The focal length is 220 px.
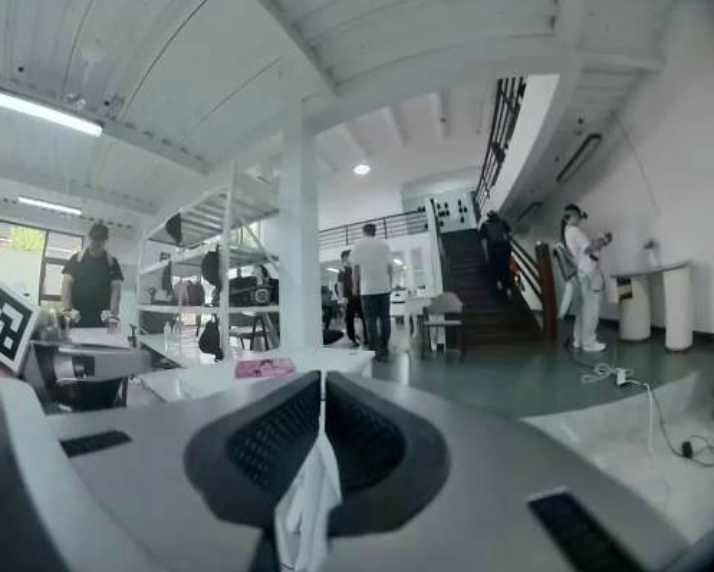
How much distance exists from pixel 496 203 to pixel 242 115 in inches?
180.32

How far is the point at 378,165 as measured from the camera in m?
6.96

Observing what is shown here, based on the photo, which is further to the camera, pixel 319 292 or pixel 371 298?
pixel 371 298

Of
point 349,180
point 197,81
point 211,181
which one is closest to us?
point 197,81

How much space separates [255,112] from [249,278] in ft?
5.47

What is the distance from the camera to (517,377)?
1693 millimetres

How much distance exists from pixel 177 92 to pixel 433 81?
2.20m

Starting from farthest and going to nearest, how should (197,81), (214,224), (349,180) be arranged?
1. (349,180)
2. (214,224)
3. (197,81)

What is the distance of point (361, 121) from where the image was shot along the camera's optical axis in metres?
5.21

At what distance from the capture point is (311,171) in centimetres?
162.7

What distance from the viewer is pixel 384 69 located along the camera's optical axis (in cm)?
129.2

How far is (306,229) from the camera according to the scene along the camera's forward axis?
1.54 meters

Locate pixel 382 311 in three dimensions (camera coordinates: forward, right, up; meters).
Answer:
(2.889, 0.344, -0.335)

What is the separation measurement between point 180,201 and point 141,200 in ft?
3.83

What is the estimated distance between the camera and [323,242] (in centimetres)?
744.9

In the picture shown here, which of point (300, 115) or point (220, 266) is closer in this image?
point (220, 266)

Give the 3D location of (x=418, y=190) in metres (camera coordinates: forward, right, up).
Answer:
(6.952, 2.184, 3.231)

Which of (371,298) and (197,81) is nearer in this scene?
(197,81)

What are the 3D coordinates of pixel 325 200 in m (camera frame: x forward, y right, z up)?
(7.617, -1.144, 3.196)

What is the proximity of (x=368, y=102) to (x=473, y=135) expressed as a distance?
21.943 feet

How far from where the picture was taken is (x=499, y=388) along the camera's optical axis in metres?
1.56

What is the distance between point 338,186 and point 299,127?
637.2 cm

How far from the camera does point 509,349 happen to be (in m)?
2.51
